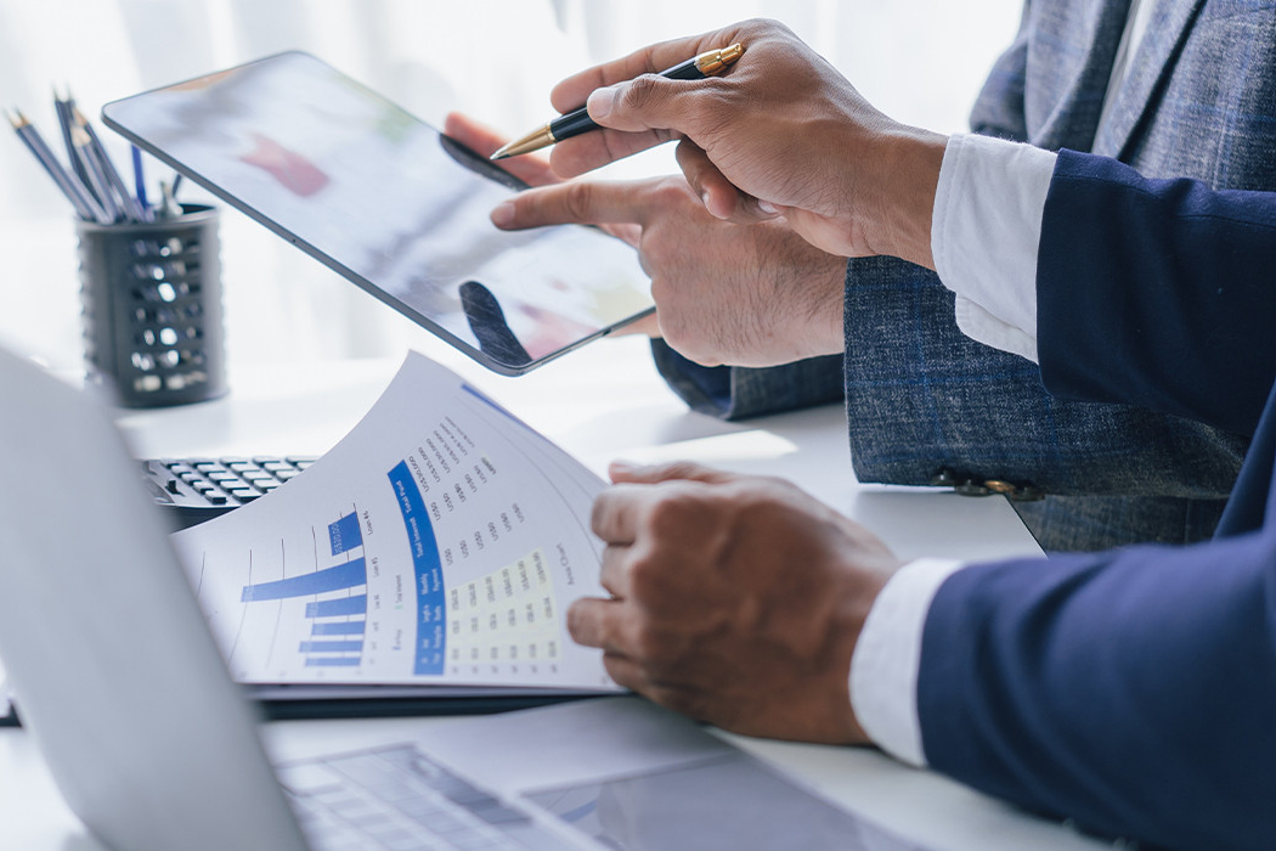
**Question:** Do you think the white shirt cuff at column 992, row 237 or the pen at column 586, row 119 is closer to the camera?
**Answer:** The white shirt cuff.

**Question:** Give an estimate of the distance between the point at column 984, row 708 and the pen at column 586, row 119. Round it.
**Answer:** 40 cm.

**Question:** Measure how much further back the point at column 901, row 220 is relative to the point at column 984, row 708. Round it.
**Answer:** 24 cm.

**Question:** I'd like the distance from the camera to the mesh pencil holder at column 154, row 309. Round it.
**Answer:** 85 cm.

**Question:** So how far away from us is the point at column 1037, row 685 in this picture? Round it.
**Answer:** 45 cm.

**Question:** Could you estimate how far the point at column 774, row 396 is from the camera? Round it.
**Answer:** 82 cm.

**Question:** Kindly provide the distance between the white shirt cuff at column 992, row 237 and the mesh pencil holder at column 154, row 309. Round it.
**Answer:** 42 cm.

